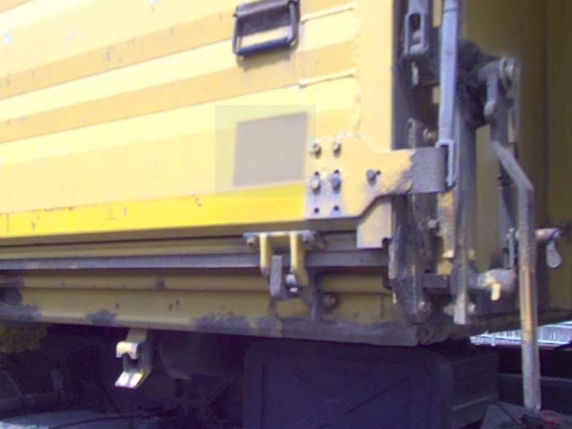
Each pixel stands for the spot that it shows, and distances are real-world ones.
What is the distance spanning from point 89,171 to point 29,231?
0.74 feet

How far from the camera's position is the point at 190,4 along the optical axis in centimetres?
140

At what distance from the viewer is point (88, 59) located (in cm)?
181

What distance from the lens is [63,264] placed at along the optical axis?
1.51 meters

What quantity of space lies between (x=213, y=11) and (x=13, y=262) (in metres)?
0.68

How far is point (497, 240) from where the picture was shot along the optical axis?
1.09m

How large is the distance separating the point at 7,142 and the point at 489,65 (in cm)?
122

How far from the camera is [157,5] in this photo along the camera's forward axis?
56.7 inches

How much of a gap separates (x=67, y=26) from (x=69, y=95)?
42 centimetres

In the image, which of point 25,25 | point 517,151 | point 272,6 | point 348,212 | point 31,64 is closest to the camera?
point 348,212

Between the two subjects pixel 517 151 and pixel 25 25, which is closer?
pixel 517 151

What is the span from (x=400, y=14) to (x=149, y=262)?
65cm

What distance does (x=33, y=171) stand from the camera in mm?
1831

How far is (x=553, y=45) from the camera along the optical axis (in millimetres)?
1349

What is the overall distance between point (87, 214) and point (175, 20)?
2.02 ft

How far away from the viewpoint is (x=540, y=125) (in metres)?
1.35

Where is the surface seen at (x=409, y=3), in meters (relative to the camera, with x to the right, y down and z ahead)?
(0.18, -0.30, 1.15)

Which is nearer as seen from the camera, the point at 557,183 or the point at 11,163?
the point at 557,183

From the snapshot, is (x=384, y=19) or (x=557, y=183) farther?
(x=557, y=183)

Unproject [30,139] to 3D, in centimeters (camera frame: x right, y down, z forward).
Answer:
(-68, -20, 187)

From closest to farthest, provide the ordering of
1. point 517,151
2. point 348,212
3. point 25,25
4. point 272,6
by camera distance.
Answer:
1. point 348,212
2. point 272,6
3. point 517,151
4. point 25,25

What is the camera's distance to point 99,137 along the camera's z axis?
60.0 inches

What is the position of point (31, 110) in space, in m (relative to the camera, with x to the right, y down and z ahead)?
(-0.66, -0.27, 1.84)
